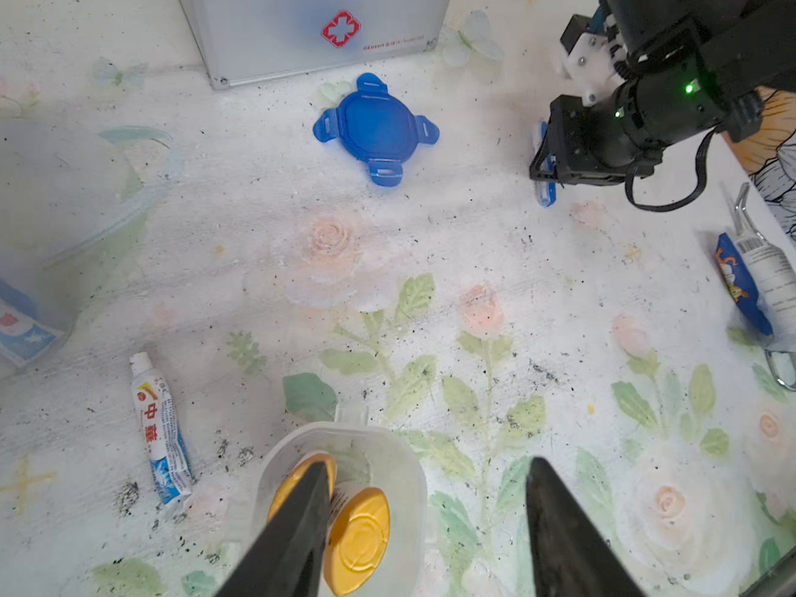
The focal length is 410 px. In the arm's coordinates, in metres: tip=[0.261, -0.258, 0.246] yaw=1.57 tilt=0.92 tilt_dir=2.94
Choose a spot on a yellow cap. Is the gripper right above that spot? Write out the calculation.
Yellow cap: at (357, 543)
Where the gripper would land: (351, 463)
Error right in the picture: about -0.005 m
Error up in the picture: about -0.028 m
Picture right, in the arm's axes = (cos(yaw), sin(yaw)) = (cos(1.57), sin(1.57)) = (0.001, 1.000)
Picture up, in the arm's axes = (-sin(yaw), cos(yaw)) = (-1.000, 0.001)
Move = error right * picture right + error up * picture up = -0.005 * (0.001, 1.000) + (-0.028) * (-1.000, 0.001) = (0.028, -0.005) m
Goal = tip + move = (0.261, -0.258) + (0.028, -0.005) = (0.289, -0.263) m
Distance to move = sqrt(0.028^2 + (-0.005)^2) = 0.028 m
Lined up (within 0.02 m)? 0.028 >= 0.02, so no
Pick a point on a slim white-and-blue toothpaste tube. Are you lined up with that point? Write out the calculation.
Slim white-and-blue toothpaste tube: at (149, 384)
Where the gripper would land: (351, 463)
Error right in the picture: about -0.139 m
Error up in the picture: about 0.047 m
Picture right, in the arm's axes = (cos(yaw), sin(yaw)) = (cos(1.57), sin(1.57)) = (0.001, 1.000)
Picture up, in the arm's axes = (-sin(yaw), cos(yaw)) = (-1.000, 0.001)
Move = error right * picture right + error up * picture up = -0.139 * (0.001, 1.000) + 0.047 * (-1.000, 0.001) = (-0.047, -0.139) m
Goal = tip + move = (0.261, -0.258) + (-0.047, -0.139) = (0.214, -0.397) m
Distance to move = sqrt((-0.047)^2 + (-0.139)^2) = 0.147 m
Lined up (within 0.02 m)? 0.147 >= 0.02, so no
